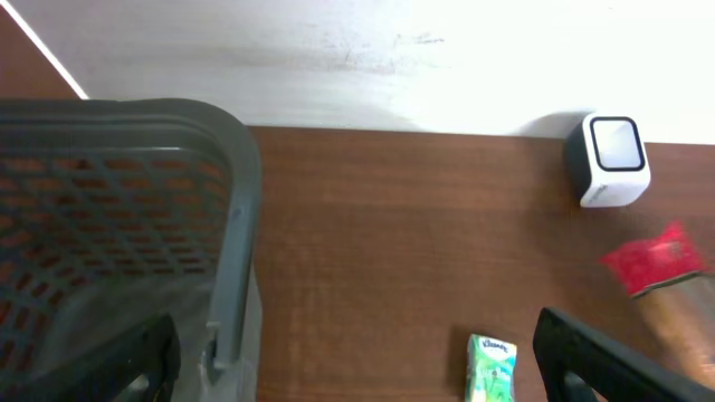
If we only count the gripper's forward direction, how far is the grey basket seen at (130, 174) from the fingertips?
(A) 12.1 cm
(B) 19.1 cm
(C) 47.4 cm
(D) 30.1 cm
B
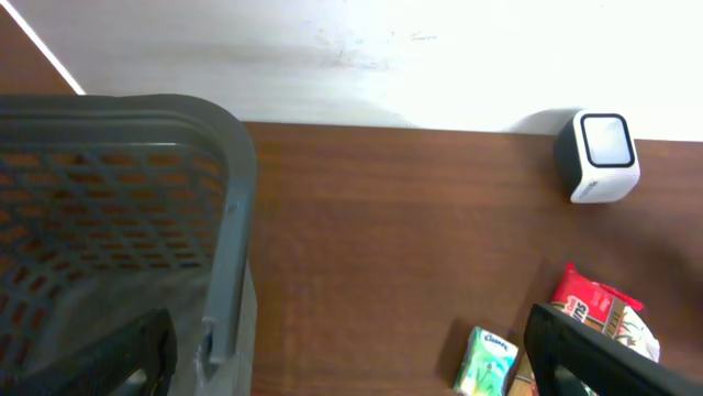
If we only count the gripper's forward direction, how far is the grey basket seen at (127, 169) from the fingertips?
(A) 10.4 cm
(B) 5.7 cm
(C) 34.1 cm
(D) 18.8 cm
D
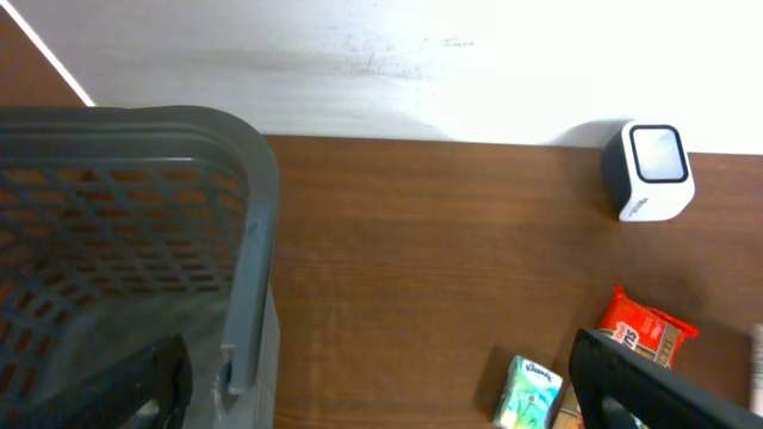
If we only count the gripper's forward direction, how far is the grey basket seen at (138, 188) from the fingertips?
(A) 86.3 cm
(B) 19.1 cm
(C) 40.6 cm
B
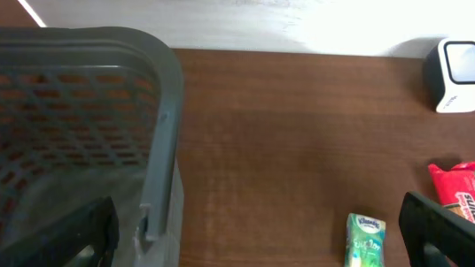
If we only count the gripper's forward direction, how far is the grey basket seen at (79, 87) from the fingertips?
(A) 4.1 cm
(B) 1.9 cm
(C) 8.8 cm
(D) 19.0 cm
D
